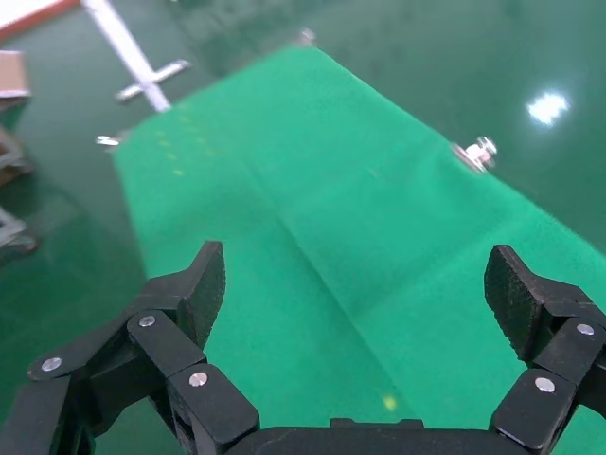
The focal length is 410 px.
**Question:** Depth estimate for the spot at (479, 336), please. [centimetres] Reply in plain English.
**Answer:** That's 52.0 cm.

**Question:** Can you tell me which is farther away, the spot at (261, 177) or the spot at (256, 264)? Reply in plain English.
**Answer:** Farther: the spot at (261, 177)

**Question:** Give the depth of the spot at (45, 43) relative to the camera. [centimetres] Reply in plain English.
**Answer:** Somewhere near 332.2 cm.

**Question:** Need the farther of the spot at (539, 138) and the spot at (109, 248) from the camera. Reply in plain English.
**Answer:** Farther: the spot at (109, 248)

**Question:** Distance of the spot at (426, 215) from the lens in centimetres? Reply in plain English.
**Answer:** It's about 66.1 cm away.

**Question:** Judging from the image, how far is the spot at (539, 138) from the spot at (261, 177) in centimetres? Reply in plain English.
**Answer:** Roughly 52.0 cm.

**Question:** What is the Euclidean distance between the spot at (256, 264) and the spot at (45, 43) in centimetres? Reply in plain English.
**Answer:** 354.4 cm

